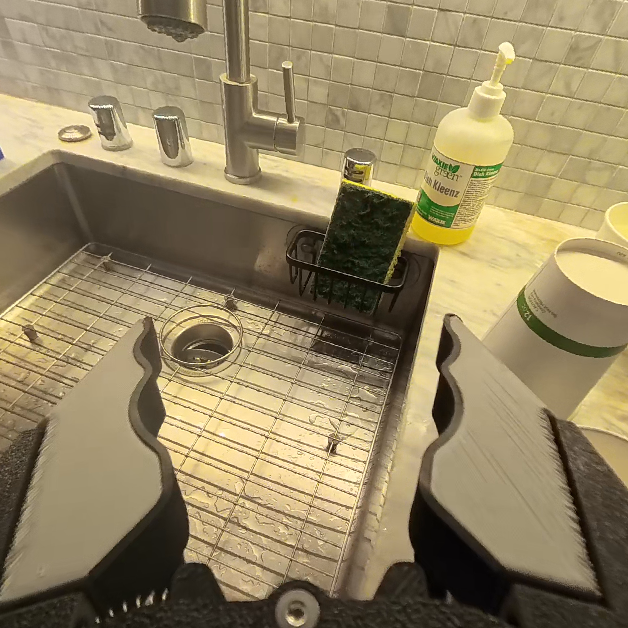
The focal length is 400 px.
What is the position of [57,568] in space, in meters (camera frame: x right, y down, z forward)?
(-0.039, 0.038, 0.055)

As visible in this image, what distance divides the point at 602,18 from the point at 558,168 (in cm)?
14.5

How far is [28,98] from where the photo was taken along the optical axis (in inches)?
27.98

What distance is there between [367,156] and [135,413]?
0.503m

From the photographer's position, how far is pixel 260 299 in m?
0.659

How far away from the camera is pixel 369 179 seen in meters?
0.539

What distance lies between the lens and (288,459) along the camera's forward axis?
0.476m

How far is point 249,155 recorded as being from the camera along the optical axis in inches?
21.91

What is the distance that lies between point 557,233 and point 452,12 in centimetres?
28.6

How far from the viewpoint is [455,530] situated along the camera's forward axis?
2.50 inches

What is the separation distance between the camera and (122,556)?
0.190ft

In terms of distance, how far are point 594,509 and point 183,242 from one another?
652mm

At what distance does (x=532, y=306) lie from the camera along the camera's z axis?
0.856ft

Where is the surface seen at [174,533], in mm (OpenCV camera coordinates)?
(-25, 39, 67)

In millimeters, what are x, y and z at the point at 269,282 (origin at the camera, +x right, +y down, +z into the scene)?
(-73, -46, 650)

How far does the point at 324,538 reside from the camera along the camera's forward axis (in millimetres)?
397
